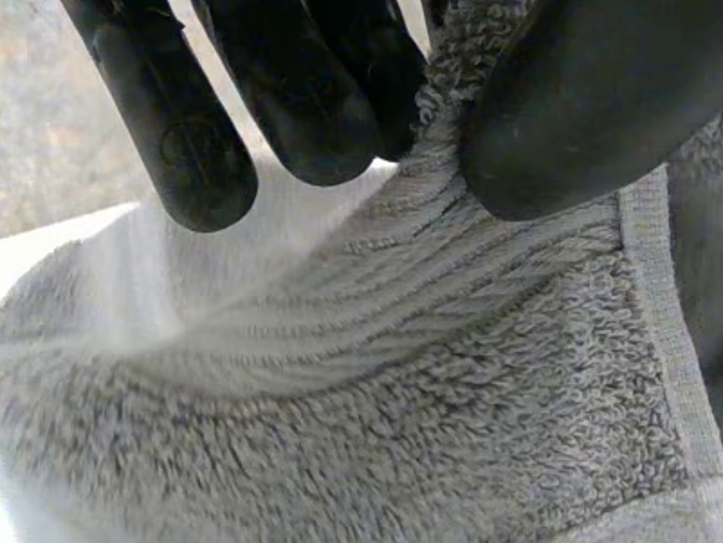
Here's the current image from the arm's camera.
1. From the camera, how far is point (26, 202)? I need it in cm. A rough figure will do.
60
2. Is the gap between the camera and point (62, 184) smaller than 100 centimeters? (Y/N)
Y
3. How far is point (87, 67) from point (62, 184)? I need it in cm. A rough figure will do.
10
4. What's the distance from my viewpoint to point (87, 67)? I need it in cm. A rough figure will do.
58
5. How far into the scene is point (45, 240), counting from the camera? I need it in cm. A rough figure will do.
56
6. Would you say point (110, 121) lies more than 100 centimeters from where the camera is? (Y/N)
N
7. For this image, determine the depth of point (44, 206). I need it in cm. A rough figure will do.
60
